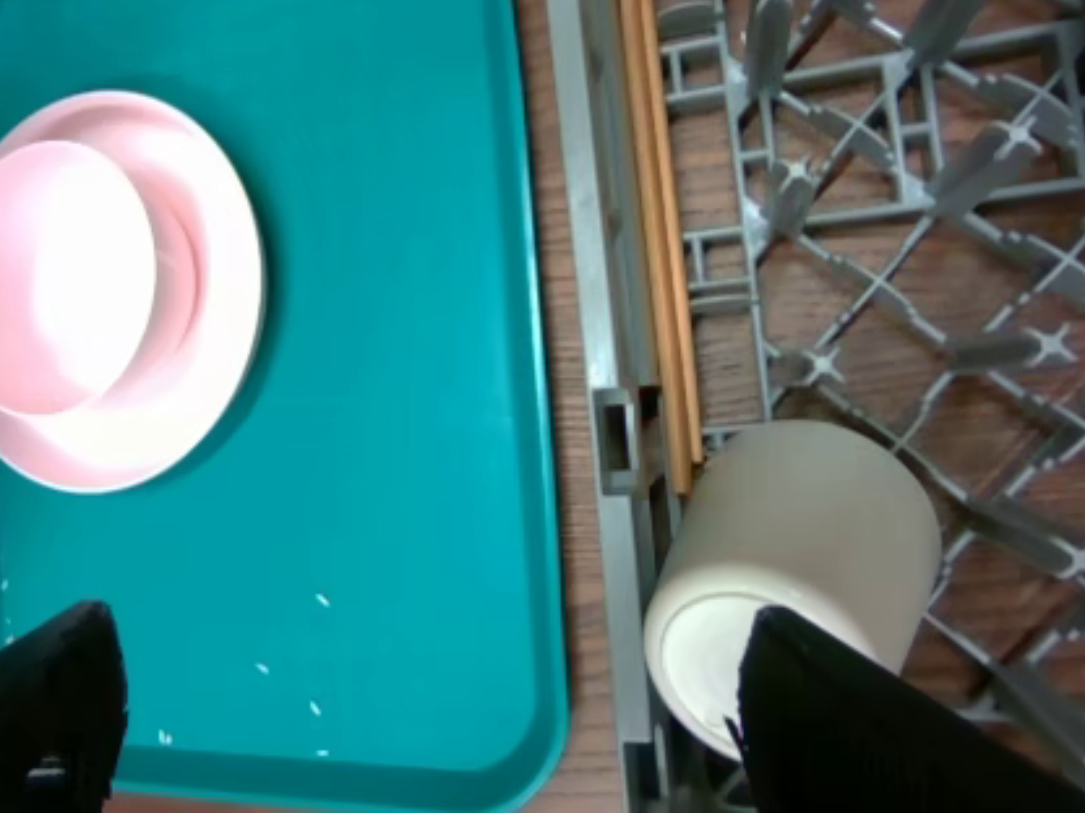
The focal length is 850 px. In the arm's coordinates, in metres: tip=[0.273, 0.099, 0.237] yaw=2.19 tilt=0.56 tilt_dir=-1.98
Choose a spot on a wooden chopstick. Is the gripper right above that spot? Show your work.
Wooden chopstick: at (682, 457)
Where the gripper would land: (594, 492)
Gap right in the image ≈ 0.021 m
Gap up in the image ≈ 0.005 m
Image right, in the arm's axes = (cos(yaw), sin(yaw)) = (cos(2.19), sin(2.19)) = (-0.580, 0.814)
Image up, in the arm's axes = (-sin(yaw), cos(yaw)) = (-0.814, -0.580)
Move = gap right × image right + gap up × image up = 0.021 × (-0.580, 0.814) + 0.005 × (-0.814, -0.580) = (-0.016, 0.014) m
Target = tip + move = (0.273, 0.099) + (-0.016, 0.014) = (0.257, 0.113) m
Length of the move = √((-0.016)² + 0.014²) = 0.021 m
Lined up (within 0.02 m)? 0.021 ≥ 0.02, so no
